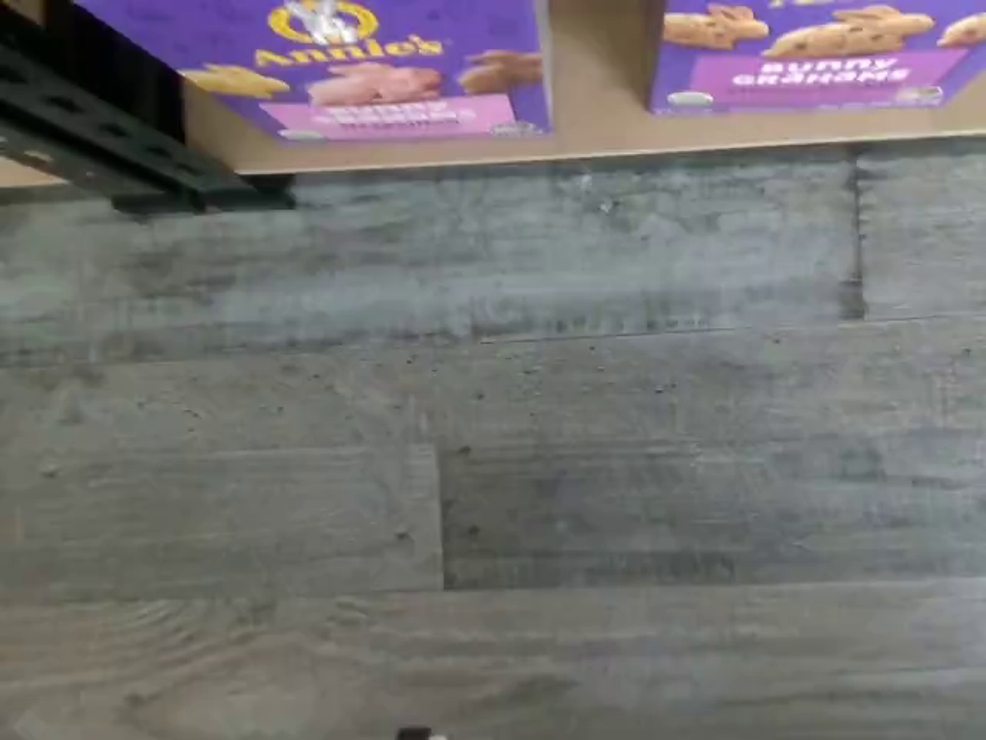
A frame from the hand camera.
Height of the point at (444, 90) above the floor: 165 millimetres.
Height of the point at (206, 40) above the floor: 234 millimetres.
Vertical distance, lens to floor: 532 millimetres.
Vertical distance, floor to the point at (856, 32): 176 millimetres.
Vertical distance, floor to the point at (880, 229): 0 millimetres.
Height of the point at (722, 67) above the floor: 141 millimetres.
